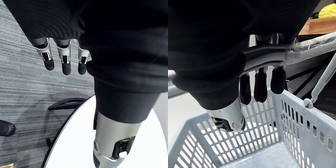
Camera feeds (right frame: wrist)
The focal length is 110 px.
Next, the distance between the spot at (245,72) and the wooden shelf at (333,25). I need it in centimeters. Roughly is fine. Say it as you would aloud. Sixty-four centimetres
What depth does the camera see the wooden shelf at (333,25) at? I need it in centimeters. Roughly is fine. Say it as you would aloud. Fifty-two centimetres
Quick one: depth of the spot at (241,116)? I need it in centimeters. Roughly is fine. Say it as you would aloud. Ten centimetres
How far back from the lens is the spot at (302,105)? I need it in centimeters. Roughly is fine. Say it as you would aloud. Twenty-one centimetres
